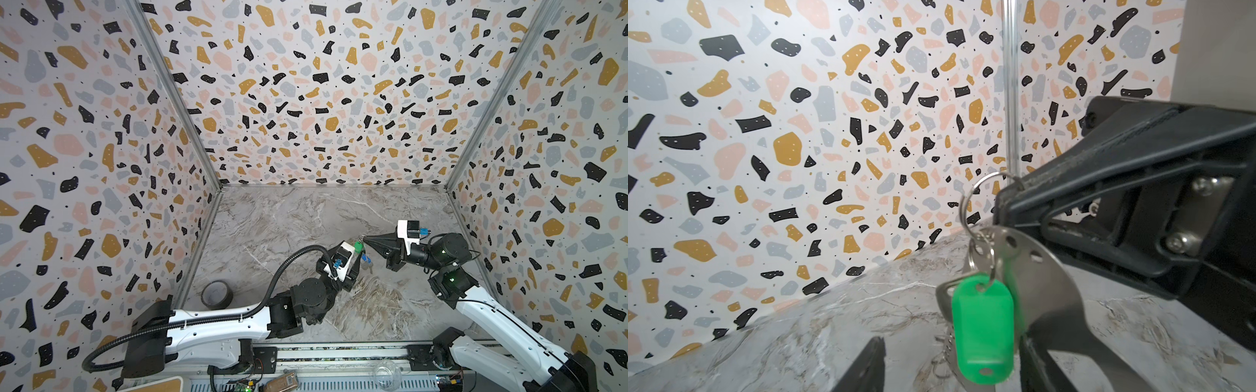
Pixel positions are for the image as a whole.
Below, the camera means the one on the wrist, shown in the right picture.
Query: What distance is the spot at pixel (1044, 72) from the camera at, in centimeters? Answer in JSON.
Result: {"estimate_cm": 70.7}
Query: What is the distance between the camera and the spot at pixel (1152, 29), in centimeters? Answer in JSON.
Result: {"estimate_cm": 48.9}
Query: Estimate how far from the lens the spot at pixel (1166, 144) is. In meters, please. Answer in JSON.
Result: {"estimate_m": 0.079}
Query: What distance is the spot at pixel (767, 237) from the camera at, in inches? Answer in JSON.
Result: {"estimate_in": 22.8}
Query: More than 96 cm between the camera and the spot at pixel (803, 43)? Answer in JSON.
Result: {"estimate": false}
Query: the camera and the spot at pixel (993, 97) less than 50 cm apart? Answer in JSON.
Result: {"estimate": false}
